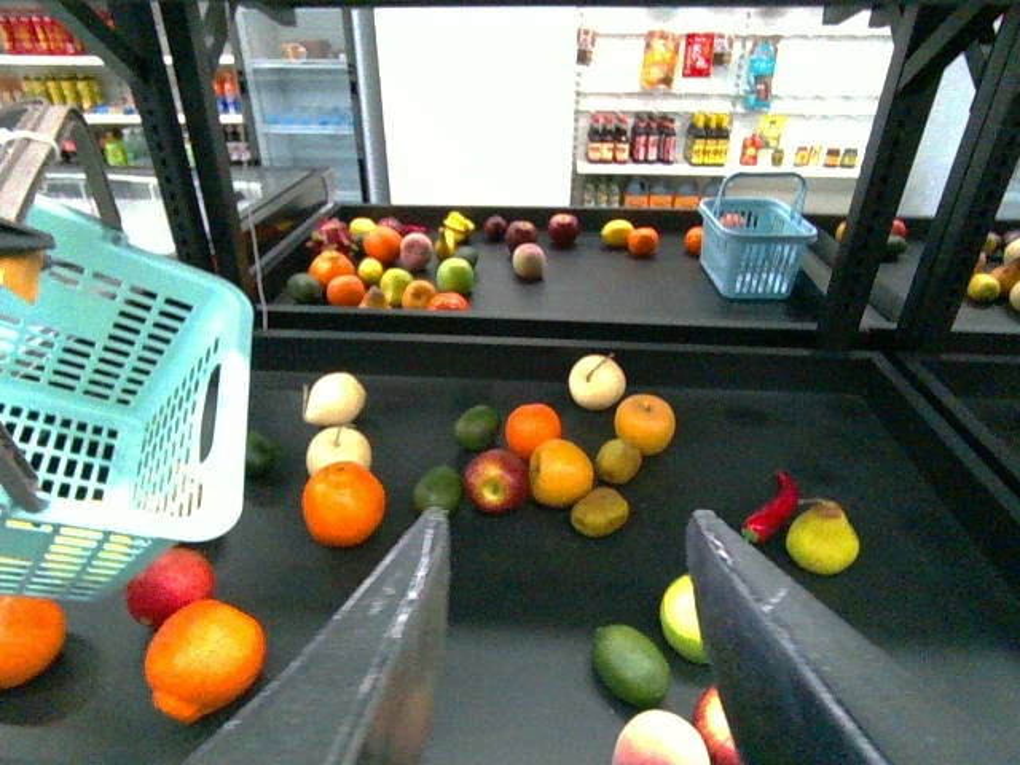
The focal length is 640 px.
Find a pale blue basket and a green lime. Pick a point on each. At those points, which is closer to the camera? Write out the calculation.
Pale blue basket: at (133, 343), depth ≈ 62.5 cm
Green lime: at (631, 668), depth ≈ 56.4 cm
Comparison: 56.4 < 62.5
Closer: green lime
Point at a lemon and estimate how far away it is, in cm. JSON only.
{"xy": [617, 230], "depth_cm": 153.2}
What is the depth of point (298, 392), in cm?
103.0
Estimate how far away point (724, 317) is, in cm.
122.8
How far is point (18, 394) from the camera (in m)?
0.615
